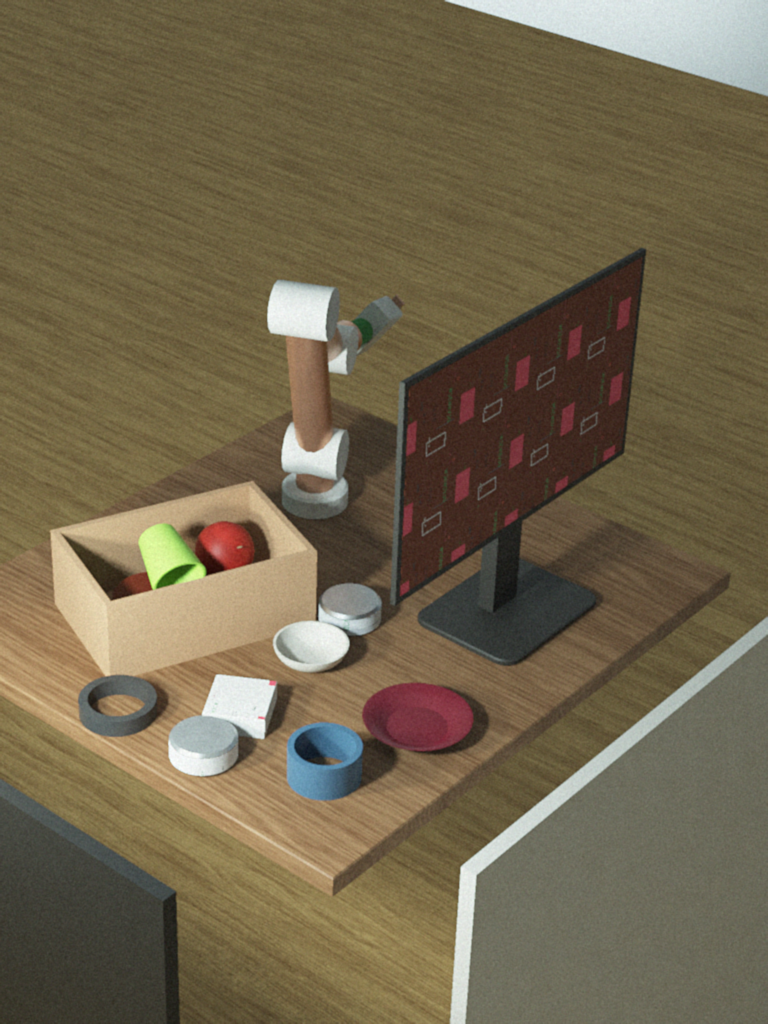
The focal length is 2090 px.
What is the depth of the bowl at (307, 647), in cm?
276.8
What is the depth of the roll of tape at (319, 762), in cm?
254.2
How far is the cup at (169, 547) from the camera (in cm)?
291.2
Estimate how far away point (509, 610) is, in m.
2.874
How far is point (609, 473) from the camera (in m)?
4.982
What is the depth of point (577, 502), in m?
4.865
